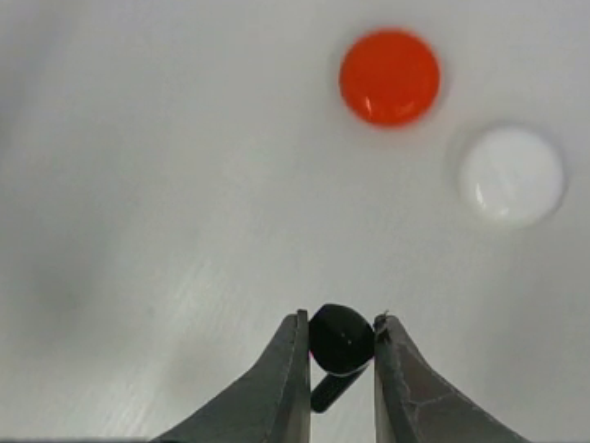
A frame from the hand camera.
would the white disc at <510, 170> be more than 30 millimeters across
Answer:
yes
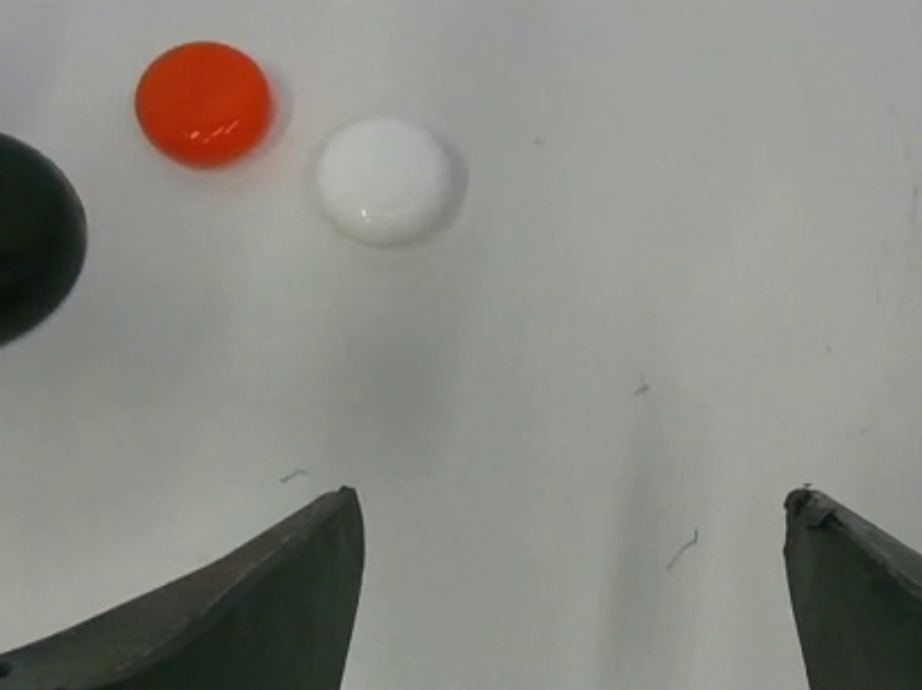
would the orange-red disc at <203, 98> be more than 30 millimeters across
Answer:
yes
